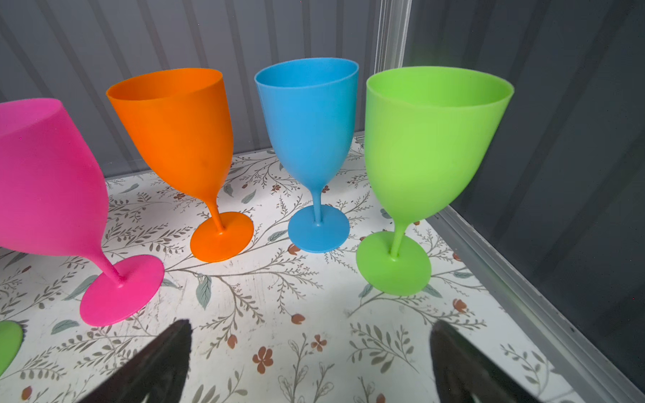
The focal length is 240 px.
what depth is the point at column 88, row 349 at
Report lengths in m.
around 0.198 meters
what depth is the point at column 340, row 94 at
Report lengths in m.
around 0.169 meters
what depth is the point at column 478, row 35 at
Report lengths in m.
around 0.274 meters
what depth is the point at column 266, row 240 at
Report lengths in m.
around 0.283 meters
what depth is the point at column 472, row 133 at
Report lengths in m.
around 0.133 meters
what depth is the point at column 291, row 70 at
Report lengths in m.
around 0.220 meters
